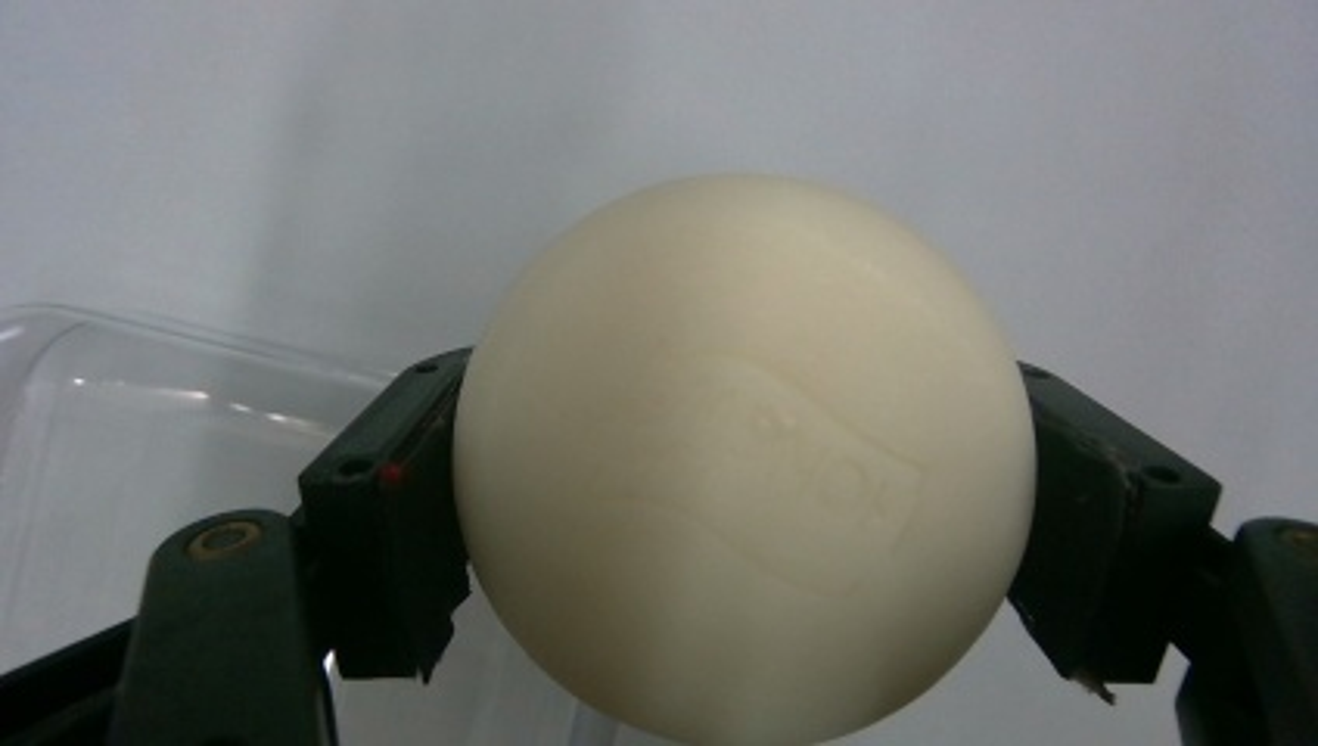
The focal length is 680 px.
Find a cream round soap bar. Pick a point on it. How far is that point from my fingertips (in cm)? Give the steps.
Where the fingertips would meet: at (716, 418), depth ≈ 11.4 cm
Cream round soap bar: at (744, 452), depth ≈ 6.8 cm
Forward = object depth - fingertip depth = 6.8 - 11.4 = -4.6 cm
Right of the fingertips ≈ -0.1 cm
Down from the fingertips ≈ 0.0 cm
Straight-line distance = sqrt(forward^2 + right^2 + down^2) = sqrt((-4.6)^2 + (-0.1)^2 + 0.0^2) = 4.6 cm
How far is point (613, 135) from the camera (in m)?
0.145
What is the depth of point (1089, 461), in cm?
7.2
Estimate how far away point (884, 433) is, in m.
0.068
